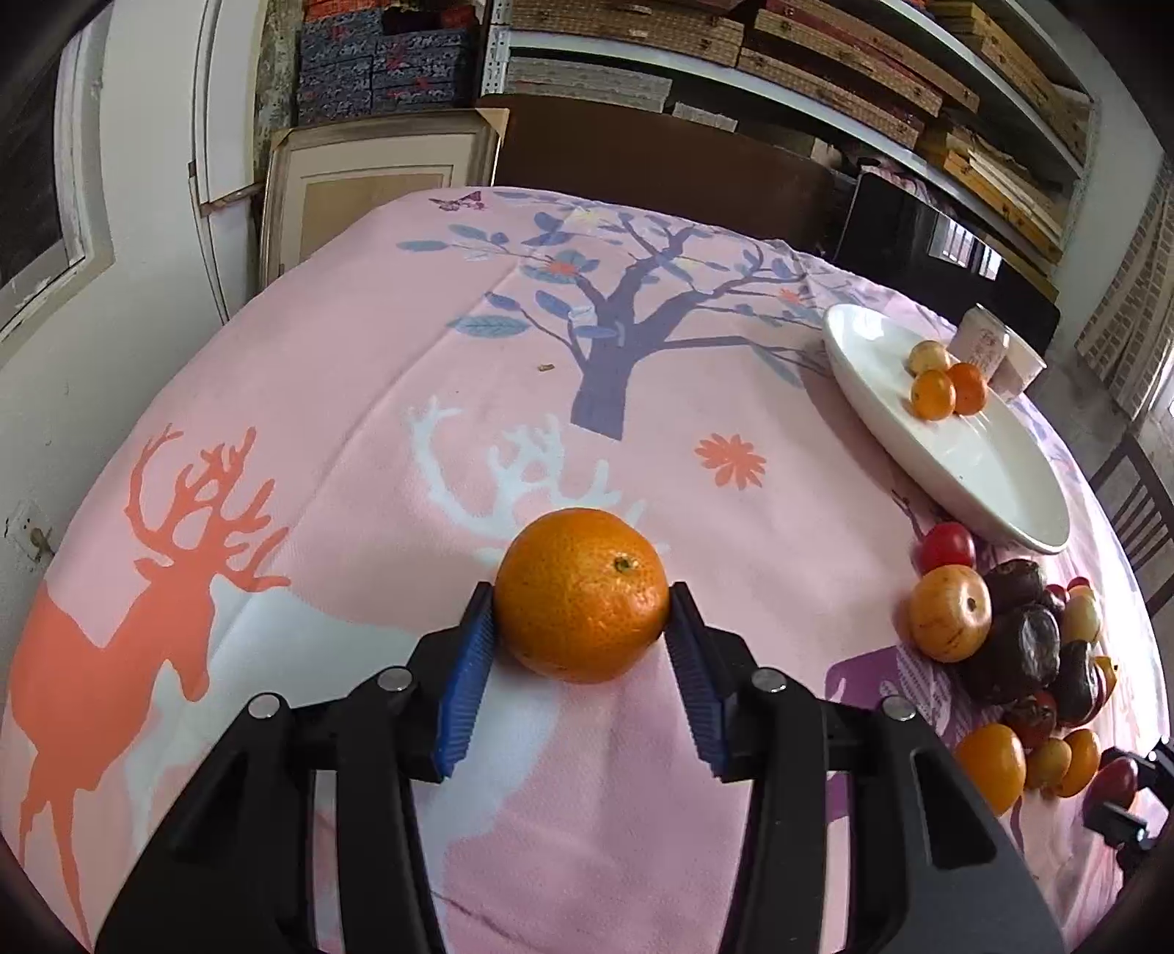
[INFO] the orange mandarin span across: 43 mm
